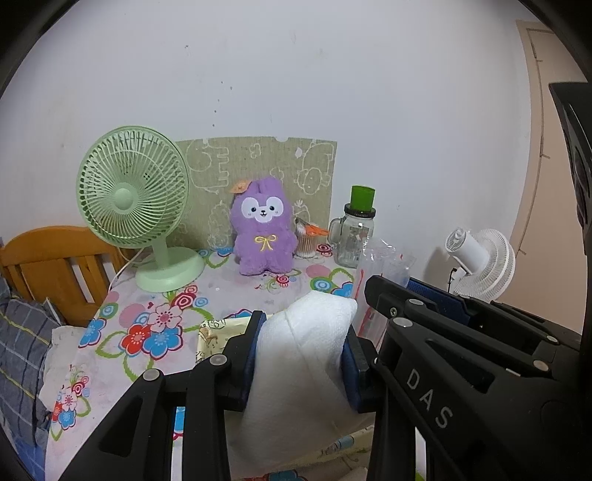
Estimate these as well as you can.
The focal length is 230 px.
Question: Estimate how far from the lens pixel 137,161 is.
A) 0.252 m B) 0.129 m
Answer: A)

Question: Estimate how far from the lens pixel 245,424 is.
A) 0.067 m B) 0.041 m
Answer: A)

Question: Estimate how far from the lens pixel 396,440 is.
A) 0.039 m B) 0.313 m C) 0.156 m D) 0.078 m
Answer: A)

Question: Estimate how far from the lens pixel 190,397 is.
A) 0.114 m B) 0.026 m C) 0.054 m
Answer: C)

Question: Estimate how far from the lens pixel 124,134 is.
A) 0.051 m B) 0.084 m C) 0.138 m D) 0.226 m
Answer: D)

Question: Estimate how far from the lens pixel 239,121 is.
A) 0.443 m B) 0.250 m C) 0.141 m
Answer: A)

